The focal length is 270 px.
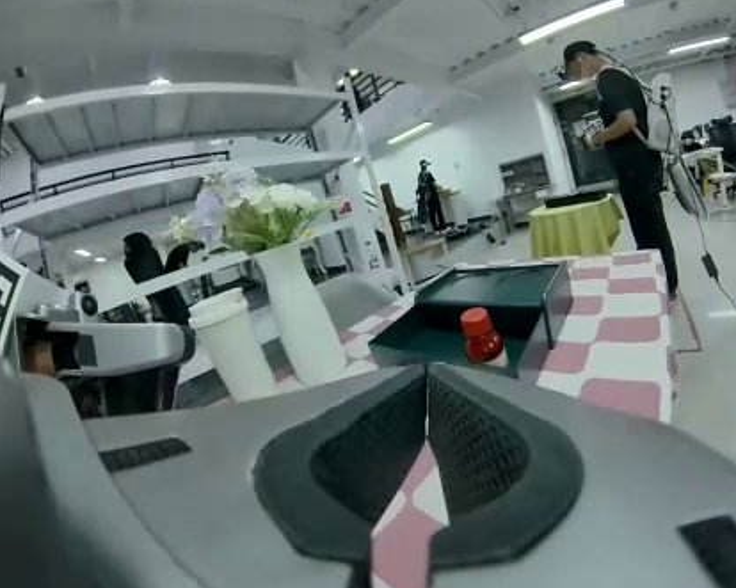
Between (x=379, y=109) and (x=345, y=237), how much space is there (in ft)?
12.370

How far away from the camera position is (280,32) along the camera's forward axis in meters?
1.667

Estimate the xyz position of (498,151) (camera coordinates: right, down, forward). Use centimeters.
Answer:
(229.9, -251.9, 395.2)

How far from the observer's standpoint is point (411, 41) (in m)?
2.278

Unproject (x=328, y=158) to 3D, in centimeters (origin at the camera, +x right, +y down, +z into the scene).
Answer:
(-26.9, -79.8, 150.2)

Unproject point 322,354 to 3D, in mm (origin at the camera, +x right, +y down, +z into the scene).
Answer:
(-76, 101, 466)

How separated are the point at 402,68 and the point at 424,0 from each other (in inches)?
40.55

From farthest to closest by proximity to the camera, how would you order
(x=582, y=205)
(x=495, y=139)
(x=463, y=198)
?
(x=463, y=198)
(x=495, y=139)
(x=582, y=205)

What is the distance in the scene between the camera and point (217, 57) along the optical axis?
2073 mm

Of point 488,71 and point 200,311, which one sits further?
point 488,71

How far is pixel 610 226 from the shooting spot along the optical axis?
1.194 metres

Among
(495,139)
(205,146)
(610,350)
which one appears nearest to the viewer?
(610,350)

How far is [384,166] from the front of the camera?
5731mm

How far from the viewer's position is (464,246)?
369.3 cm

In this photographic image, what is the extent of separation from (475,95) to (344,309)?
481.0cm

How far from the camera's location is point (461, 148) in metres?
4.388

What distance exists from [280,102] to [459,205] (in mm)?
4306

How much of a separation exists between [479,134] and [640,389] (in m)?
5.198

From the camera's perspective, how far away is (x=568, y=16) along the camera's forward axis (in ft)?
4.040

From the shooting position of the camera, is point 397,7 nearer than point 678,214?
Yes

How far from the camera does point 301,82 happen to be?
1.936m

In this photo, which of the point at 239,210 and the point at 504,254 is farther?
the point at 504,254

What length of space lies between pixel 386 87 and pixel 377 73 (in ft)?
7.183
